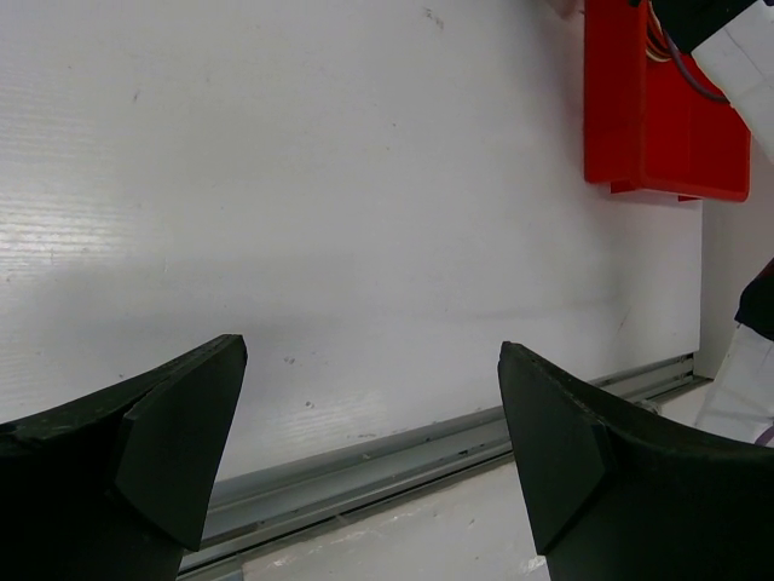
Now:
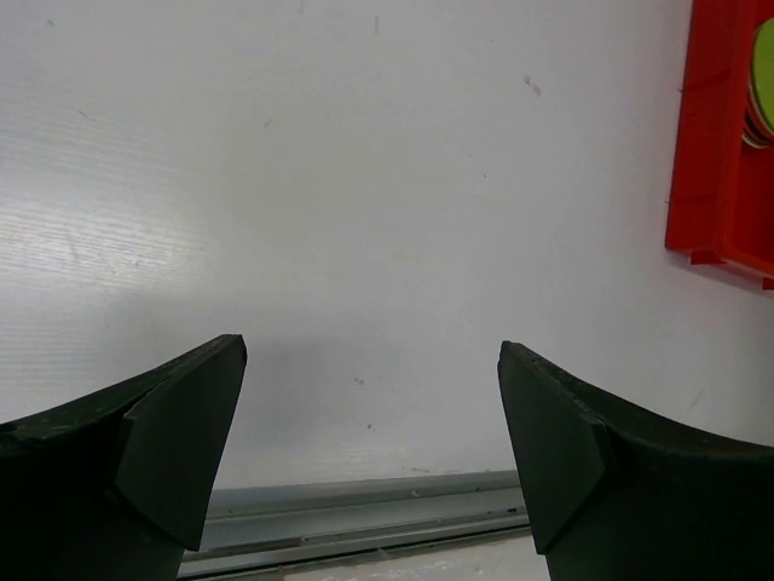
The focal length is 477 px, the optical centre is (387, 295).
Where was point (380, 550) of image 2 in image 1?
[338, 516]
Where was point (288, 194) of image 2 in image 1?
[180, 178]
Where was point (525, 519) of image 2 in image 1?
[477, 458]
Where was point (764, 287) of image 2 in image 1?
[680, 199]
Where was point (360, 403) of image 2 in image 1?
[296, 382]
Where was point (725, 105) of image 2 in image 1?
[628, 26]
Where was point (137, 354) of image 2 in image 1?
[40, 377]
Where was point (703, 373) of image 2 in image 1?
[629, 293]
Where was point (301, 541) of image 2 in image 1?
[257, 525]
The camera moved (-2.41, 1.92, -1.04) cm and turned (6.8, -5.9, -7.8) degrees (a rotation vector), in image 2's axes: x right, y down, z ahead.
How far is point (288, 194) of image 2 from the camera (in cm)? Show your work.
Match in image 1: (180, 178)
Lens distortion: small
With the camera's turn undone = (180, 178) rotated by (-6.8, 5.9, 7.8) degrees = (253, 218)
Parallax in x = 253 - 288 = -35 px
Pixels from centre = 253 - 387 = -134 px
Depth = (focal length * move right - pixels from centre * move ahead) / parallax = (477 * (-2.41) - (-134) * (-1.04)) / (-35) = (-1149.57 - 139.36) / (-35) = -1288.93 / (-35) = 36.8 cm
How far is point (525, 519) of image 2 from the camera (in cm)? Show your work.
Match in image 1: (477, 458)
Lens distortion: small
With the camera's turn undone = (477, 458) rotated by (-6.8, 5.9, 7.8) degrees = (506, 544)
Parallax in y = 544 - 519 = 25 px
Pixels from centre = 544 - 295 = 249 px
Depth = (focal length * move down - pixels from centre * move ahead) / parallax = (477 * 1.92 - 249 * (-1.04)) / 25 = (915.84 - (-258.96)) / 25 = 1174.8 / 25 = 47.0 cm
